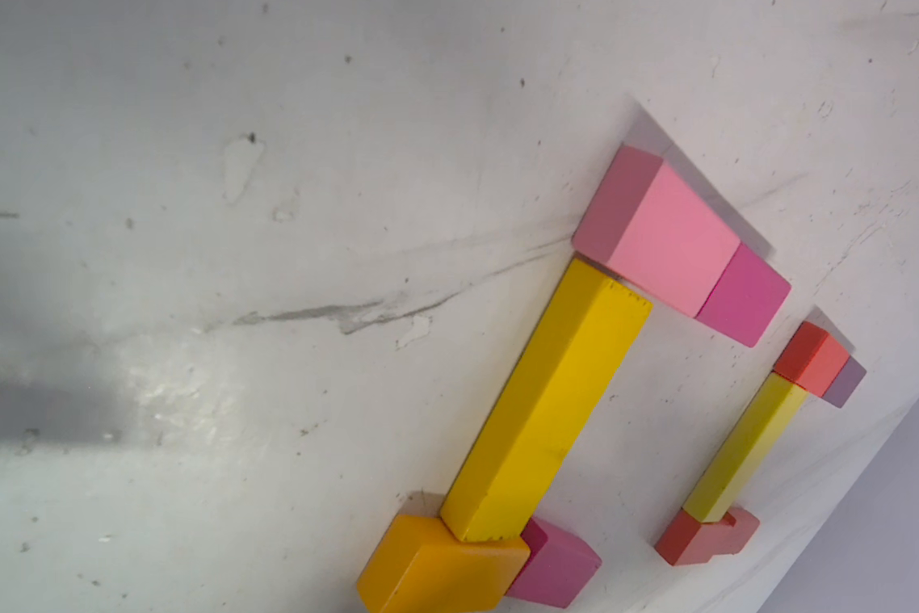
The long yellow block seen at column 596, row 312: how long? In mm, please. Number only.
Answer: 89
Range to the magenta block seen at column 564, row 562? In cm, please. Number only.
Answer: 22.9
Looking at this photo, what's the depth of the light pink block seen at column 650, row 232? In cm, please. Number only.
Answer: 15.1
